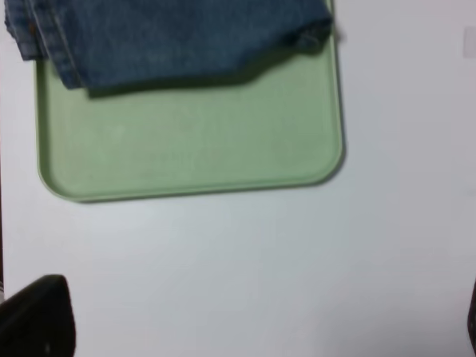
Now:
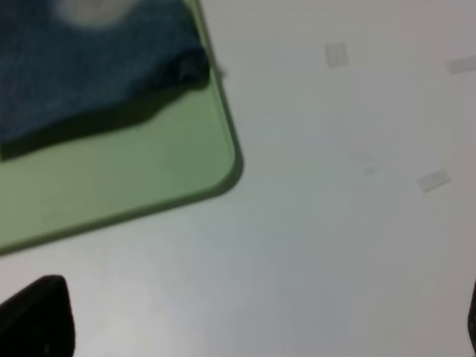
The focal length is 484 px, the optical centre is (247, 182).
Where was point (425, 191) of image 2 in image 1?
out of view
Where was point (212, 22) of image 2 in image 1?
out of view
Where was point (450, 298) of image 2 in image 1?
out of view
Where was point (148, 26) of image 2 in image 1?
out of view
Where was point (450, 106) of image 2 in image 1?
out of view
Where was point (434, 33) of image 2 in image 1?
out of view
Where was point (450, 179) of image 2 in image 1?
out of view
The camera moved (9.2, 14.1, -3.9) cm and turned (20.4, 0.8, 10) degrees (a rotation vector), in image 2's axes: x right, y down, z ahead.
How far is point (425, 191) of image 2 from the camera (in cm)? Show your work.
Match in image 1: out of view, so can't triangulate
Depth ≈ 42.4 cm
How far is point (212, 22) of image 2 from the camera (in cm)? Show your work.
Match in image 1: out of view, so can't triangulate
Depth ≈ 52.3 cm
